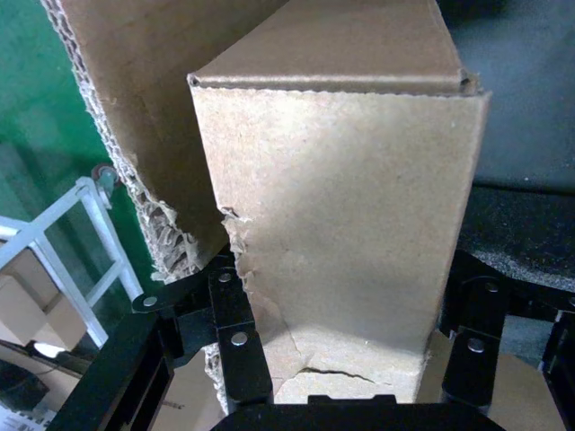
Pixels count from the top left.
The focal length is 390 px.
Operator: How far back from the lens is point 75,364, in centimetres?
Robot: 142.8 cm
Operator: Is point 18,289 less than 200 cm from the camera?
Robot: yes
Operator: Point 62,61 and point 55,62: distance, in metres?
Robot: 0.027 m
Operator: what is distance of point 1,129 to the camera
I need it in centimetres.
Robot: 143.9 cm
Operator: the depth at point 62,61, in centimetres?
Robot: 114.4 cm
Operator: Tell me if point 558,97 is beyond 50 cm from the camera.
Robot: no
